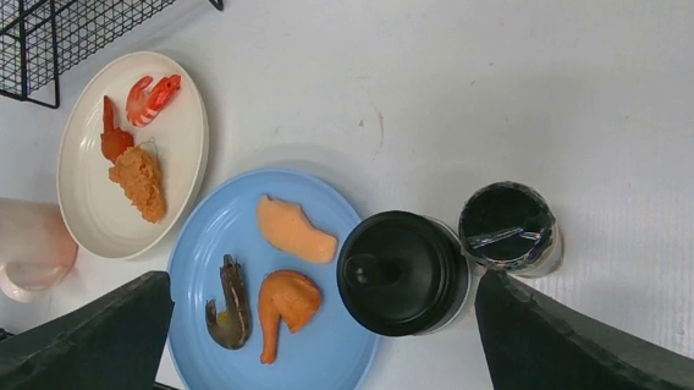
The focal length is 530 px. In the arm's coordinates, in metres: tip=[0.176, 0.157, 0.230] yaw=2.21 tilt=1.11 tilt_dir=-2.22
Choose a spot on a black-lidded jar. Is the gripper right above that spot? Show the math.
Black-lidded jar: pixel (405, 273)
Going straight down, the gripper lands at: (445, 287)
Error right in the picture ~ -0.019 m
Error up in the picture ~ 0.007 m
Picture right, in the arm's axes = (cos(yaw), sin(yaw)) = (cos(2.21), sin(2.21)) = (-0.597, 0.803)
Picture up, in the arm's axes = (-sin(yaw), cos(yaw)) = (-0.803, -0.597)
Move = error right * picture right + error up * picture up = -0.019 * (-0.597, 0.803) + 0.007 * (-0.803, -0.597) = (0.006, -0.019) m
Target = tip + move = (0.176, 0.157) + (0.006, -0.019) = (0.182, 0.138) m
Length of the move = sqrt(0.006**2 + (-0.019)**2) = 0.01992 m
Lined up (within 0.02 m)? 0.01992 < 0.02, so yes
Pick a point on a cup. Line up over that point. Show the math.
Cup: pixel (9, 246)
Going straight down, the gripper lands at: (445, 287)
Error right in the picture ~ -0.417 m
Error up in the picture ~ 0.043 m
Picture right, in the arm's axes = (cos(yaw), sin(yaw)) = (cos(2.21), sin(2.21)) = (-0.597, 0.803)
Picture up, in the arm's axes = (-sin(yaw), cos(yaw)) = (-0.803, -0.597)
Move = error right * picture right + error up * picture up = -0.417 * (-0.597, 0.803) + 0.043 * (-0.803, -0.597) = (0.214, -0.361) m
Target = tip + move = (0.176, 0.157) + (0.214, -0.361) = (0.390, -0.204) m
Length of the move = sqrt(0.214**2 + (-0.361)**2) = 0.420 m
Lined up to begin with (within 0.02 m)? 0.420 >= 0.02, so no
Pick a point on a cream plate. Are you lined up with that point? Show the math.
Cream plate: pixel (109, 230)
Going straight down, the gripper lands at: (445, 287)
Error right in the picture ~ -0.366 m
Error up in the picture ~ 0.062 m
Picture right, in the arm's axes = (cos(yaw), sin(yaw)) = (cos(2.21), sin(2.21)) = (-0.597, 0.803)
Picture up, in the arm's axes = (-sin(yaw), cos(yaw)) = (-0.803, -0.597)
Move = error right * picture right + error up * picture up = -0.366 * (-0.597, 0.803) + 0.062 * (-0.803, -0.597) = (0.169, -0.331) m
Target = tip + move = (0.176, 0.157) + (0.169, -0.331) = (0.345, -0.174) m
Length of the move = sqrt(0.169**2 + (-0.331)**2) = 0.372 m
Lined up (within 0.02 m)? 0.372 >= 0.02, so no
